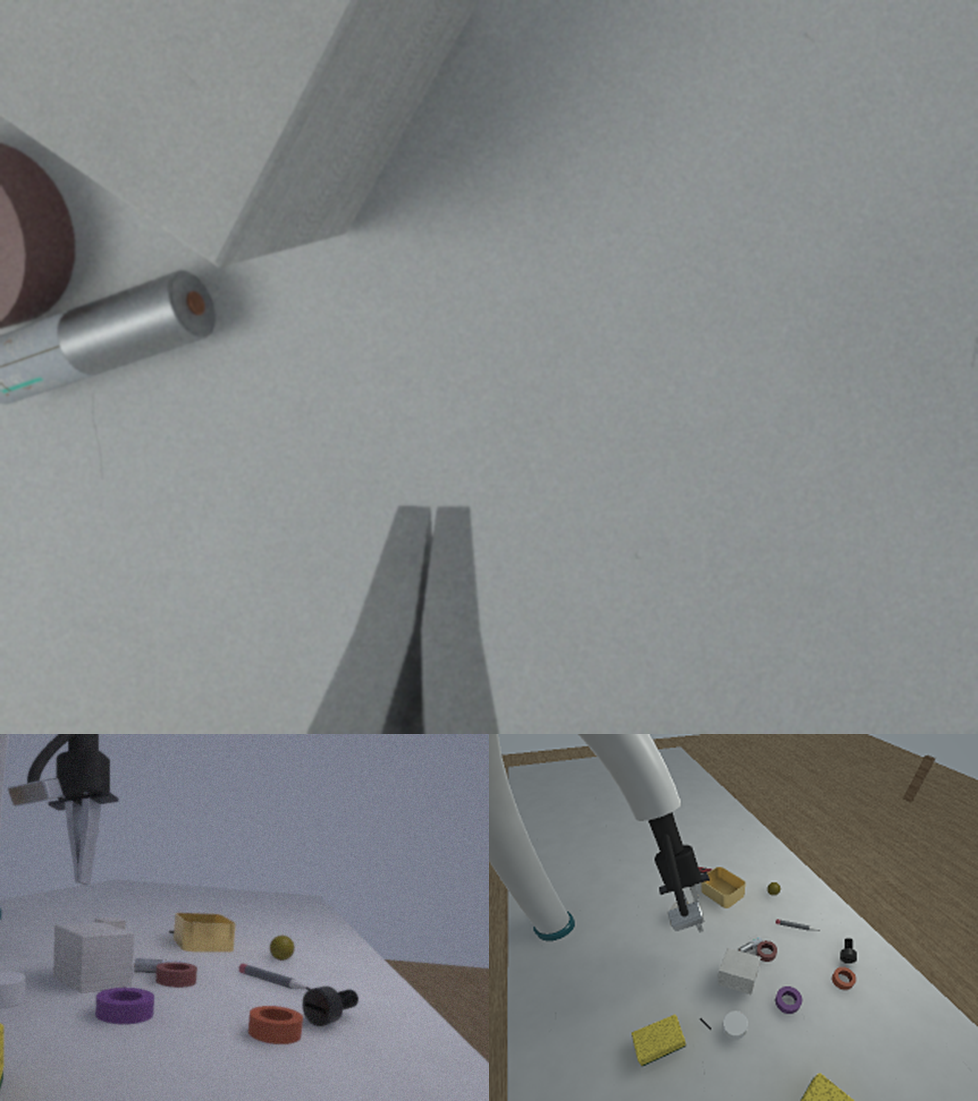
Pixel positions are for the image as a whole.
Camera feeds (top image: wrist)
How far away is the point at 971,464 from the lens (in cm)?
19.8

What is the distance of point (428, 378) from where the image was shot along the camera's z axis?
0.221 metres

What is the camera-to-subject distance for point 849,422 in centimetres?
20.1

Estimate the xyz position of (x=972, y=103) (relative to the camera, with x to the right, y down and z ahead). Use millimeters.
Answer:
(101, -55, 180)

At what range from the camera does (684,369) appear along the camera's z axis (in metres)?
0.207

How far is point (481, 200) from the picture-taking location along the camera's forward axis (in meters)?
0.207

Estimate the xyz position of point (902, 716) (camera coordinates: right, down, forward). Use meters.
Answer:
(0.103, 0.087, 0.216)

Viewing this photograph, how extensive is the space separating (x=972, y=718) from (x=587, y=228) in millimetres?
153

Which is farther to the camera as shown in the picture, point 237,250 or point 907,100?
point 907,100

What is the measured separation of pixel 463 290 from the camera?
213 mm

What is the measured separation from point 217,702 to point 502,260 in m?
0.161

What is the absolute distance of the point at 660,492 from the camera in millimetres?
215

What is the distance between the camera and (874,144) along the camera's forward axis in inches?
7.33

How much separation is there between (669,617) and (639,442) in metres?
0.048

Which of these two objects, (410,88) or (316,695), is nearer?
(410,88)

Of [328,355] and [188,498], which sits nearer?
[328,355]

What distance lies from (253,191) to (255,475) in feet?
0.358
